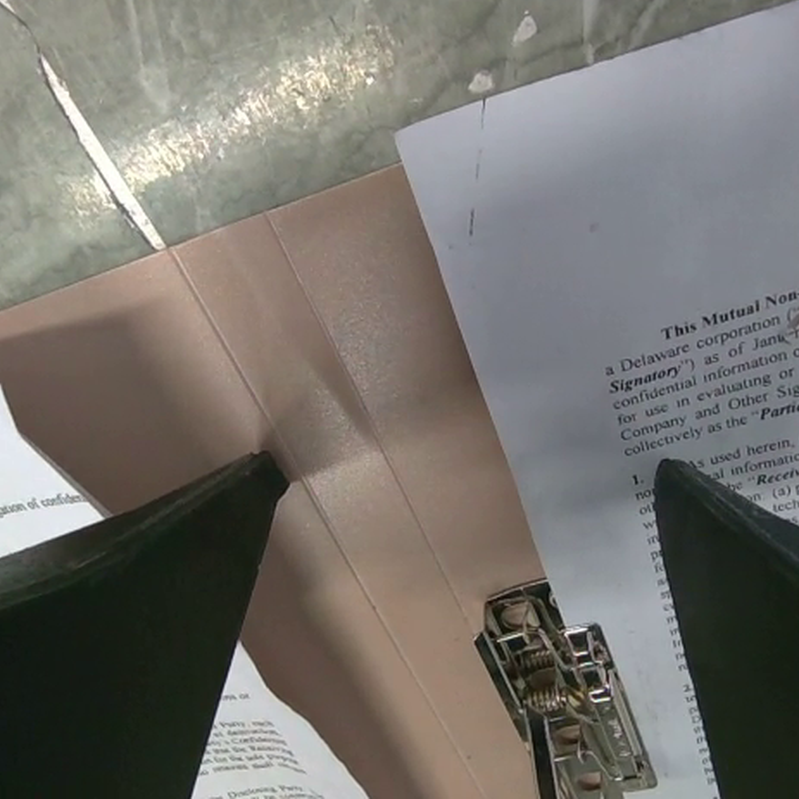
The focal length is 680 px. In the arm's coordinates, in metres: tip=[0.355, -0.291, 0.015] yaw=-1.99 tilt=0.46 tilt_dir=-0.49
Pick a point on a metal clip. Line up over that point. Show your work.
Metal clip: pixel (553, 670)
Where the gripper would land: (460, 466)
Error right in the picture ≈ 0.024 m
Error up in the picture ≈ -0.061 m
Picture right, in the arm's axes = (cos(yaw), sin(yaw)) = (cos(-1.99), sin(-1.99)) = (-0.407, -0.913)
Picture up, in the arm's axes = (-sin(yaw), cos(yaw)) = (0.913, -0.407)
Move = error right × picture right + error up × picture up = 0.024 × (-0.407, -0.913) + (-0.061) × (0.913, -0.407) = (-0.065, 0.003) m
Target = tip + move = (0.355, -0.291) + (-0.065, 0.003) = (0.290, -0.288) m
Distance to move = √((-0.065)² + 0.003²) = 0.065 m
Lined up already (within 0.02 m)? 0.065 ≥ 0.02, so no
